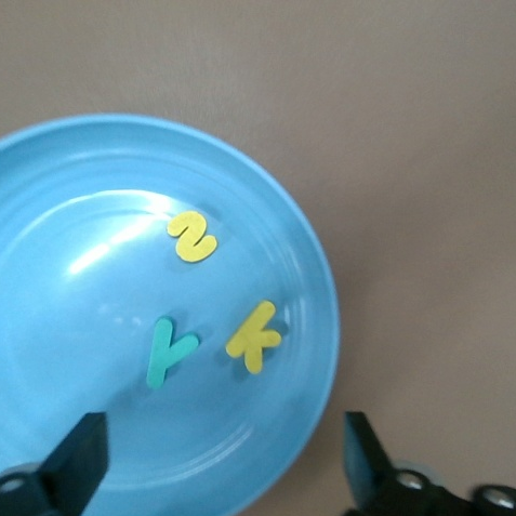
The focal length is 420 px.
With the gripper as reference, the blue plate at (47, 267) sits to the left.
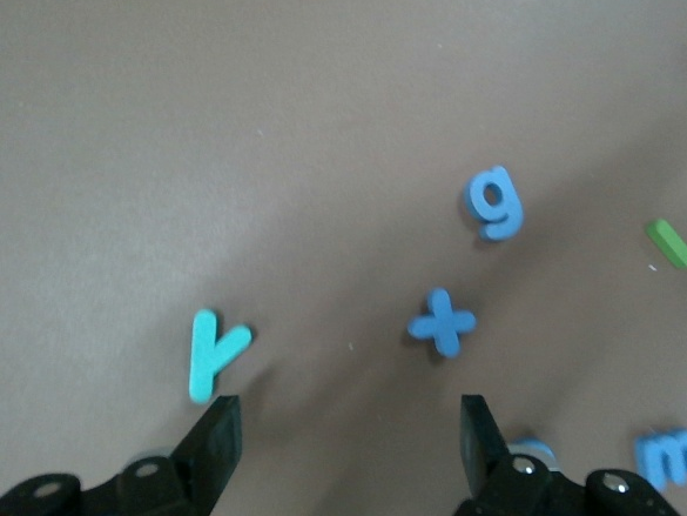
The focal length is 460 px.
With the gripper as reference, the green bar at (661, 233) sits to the right.
